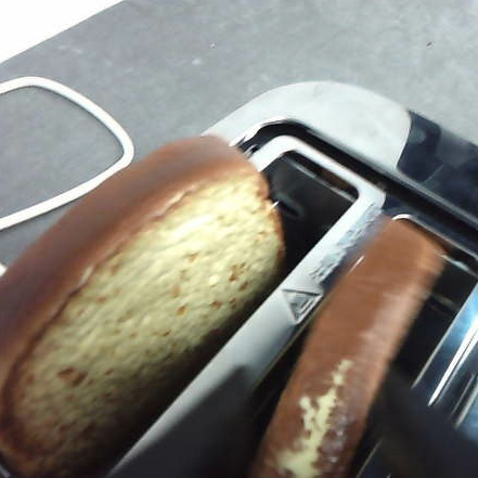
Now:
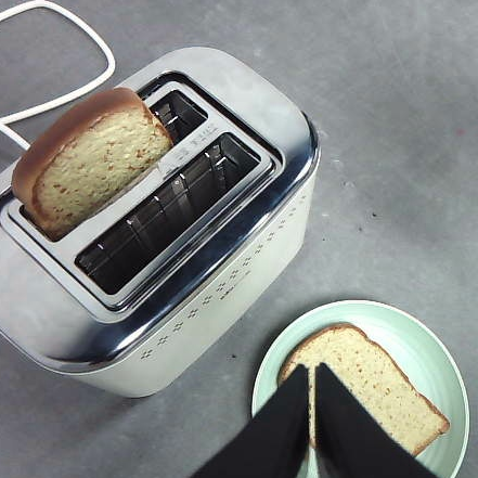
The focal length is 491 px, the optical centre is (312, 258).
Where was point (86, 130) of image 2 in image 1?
[146, 226]
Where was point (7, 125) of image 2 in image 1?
out of view
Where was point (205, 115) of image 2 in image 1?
[350, 192]
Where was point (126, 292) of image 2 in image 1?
out of view
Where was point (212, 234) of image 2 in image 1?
hidden
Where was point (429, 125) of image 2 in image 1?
out of view
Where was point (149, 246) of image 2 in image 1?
hidden
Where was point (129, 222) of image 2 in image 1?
hidden
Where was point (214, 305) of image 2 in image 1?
out of view
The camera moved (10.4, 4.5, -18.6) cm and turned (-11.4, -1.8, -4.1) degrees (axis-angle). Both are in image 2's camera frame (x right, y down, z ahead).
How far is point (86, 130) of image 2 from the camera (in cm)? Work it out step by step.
Same point in image 1: (146, 226)
Lens distortion: small
With the camera's turn undone = (146, 226) rotated by (11.4, 1.8, 4.1) degrees = (164, 114)
Shift in x = 164 - 86 = 78 px
Pixels from centre = 164 - 312 = -148 px
Depth = (focal length * move right - pixels from centre * move ahead) / shift = (491 * 10.4 - (-148) * (-18.6)) / 78 = (5106.4 - 2752.8) / 78 = 2353.6 / 78 = 30.2 cm
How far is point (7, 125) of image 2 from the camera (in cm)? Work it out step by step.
Same point in image 1: out of view, so can't triangulate
Depth: about 54.9 cm
